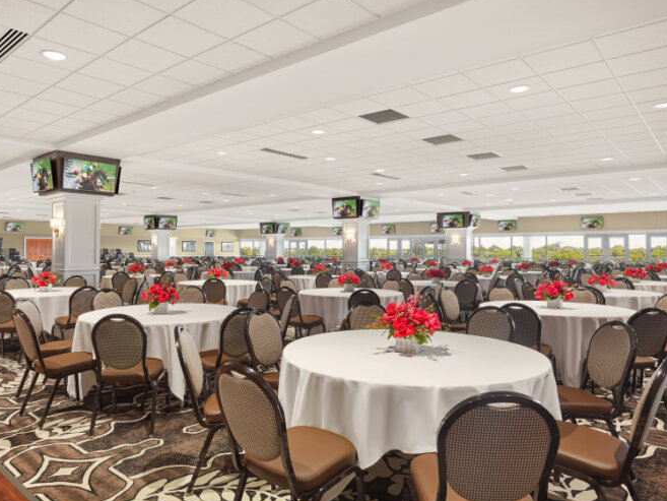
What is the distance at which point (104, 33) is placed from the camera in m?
3.51

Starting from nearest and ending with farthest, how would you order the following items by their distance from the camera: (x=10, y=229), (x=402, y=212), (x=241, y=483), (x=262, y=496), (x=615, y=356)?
(x=241, y=483) < (x=262, y=496) < (x=615, y=356) < (x=402, y=212) < (x=10, y=229)

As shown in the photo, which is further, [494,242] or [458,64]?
[494,242]

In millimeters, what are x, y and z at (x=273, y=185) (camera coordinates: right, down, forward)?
(-1509, -1631, 11493)

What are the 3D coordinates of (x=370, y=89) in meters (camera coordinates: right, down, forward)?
(0.36, -1.60, 4.62)

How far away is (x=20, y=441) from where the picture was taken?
9.98ft

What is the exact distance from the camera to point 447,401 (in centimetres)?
207

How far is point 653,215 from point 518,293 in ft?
52.7

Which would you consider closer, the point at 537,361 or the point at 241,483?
the point at 241,483

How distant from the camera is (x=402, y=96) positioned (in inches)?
201

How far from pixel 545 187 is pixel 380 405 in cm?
1113

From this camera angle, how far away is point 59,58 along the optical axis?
3.96 metres

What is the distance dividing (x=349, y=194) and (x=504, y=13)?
10.3 m

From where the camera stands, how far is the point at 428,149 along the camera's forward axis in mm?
7758

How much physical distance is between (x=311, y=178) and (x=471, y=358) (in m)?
8.58

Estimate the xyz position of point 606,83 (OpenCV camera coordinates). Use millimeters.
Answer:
(2760, -1689, 4795)

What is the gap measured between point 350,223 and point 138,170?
698cm

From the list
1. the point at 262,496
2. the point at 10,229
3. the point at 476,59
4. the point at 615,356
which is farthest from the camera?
the point at 10,229

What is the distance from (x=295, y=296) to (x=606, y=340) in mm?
2733

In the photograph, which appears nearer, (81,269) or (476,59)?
(476,59)

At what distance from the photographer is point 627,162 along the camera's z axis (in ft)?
29.0

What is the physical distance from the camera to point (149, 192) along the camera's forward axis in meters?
13.1

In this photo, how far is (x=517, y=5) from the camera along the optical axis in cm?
309
